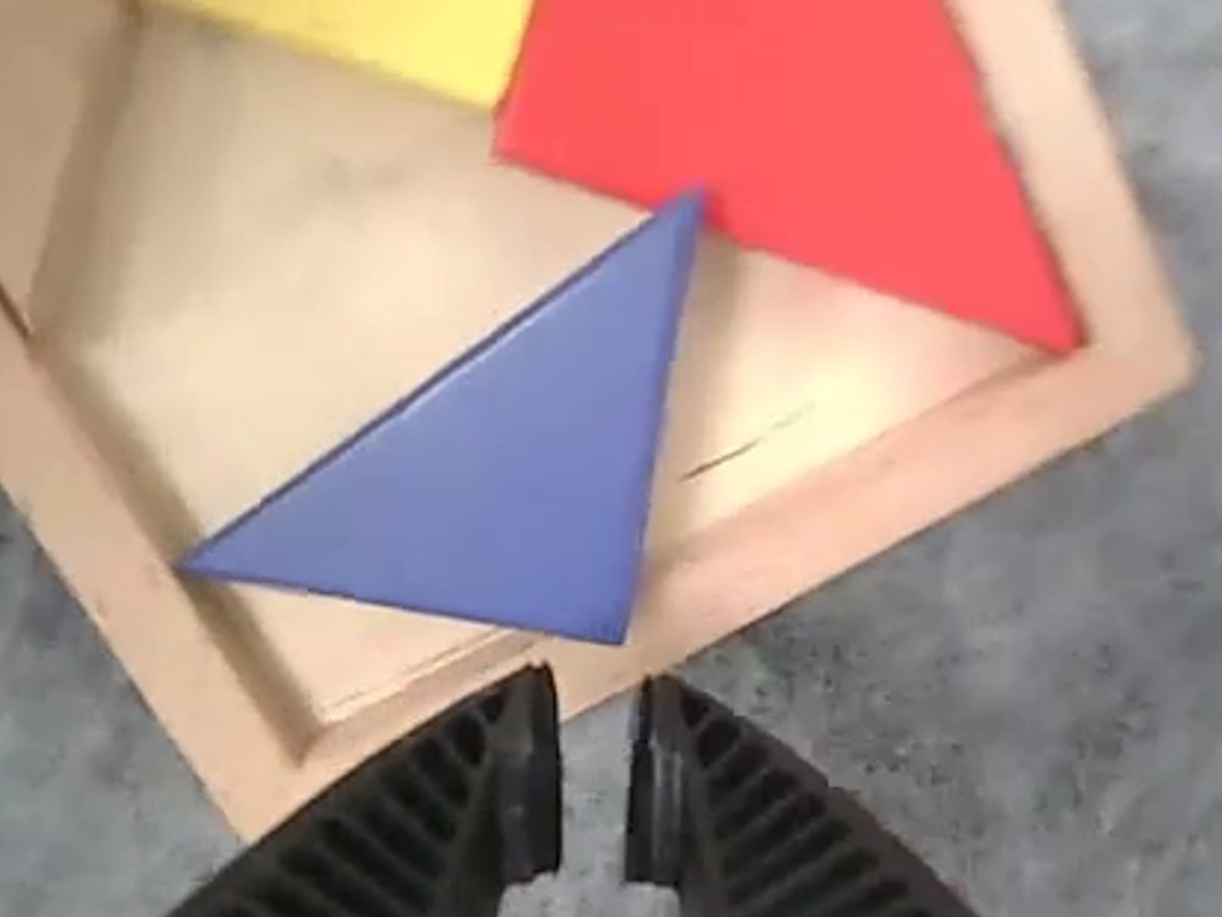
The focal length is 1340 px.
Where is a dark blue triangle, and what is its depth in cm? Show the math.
Position in the image: (495, 474)
Edge pixels: (435, 374), (625, 635)
Apparent size = sqrt((625 - 435)^2 + (635 - 374)^2) = 323 px
Actual size ≈ 3.7 cm
Depth = focal length * actual size / apparent size = 1340 * 3.7 / 323 = 15.3 cm
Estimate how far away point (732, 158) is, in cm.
14.5
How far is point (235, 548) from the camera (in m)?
0.147
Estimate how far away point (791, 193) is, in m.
0.147
